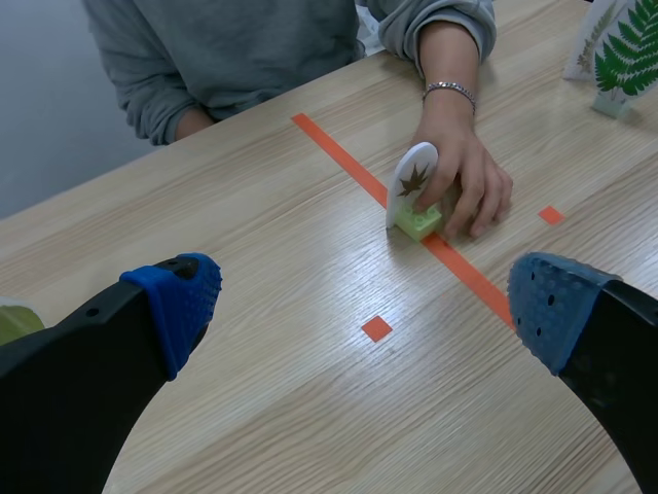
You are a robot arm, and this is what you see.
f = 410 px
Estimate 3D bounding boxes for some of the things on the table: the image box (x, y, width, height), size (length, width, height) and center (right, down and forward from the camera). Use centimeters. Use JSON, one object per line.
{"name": "green and white object", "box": [386, 142, 53, 99], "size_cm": [5.1, 3.8, 8.9], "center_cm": [8.4, -4.3, 37.8]}

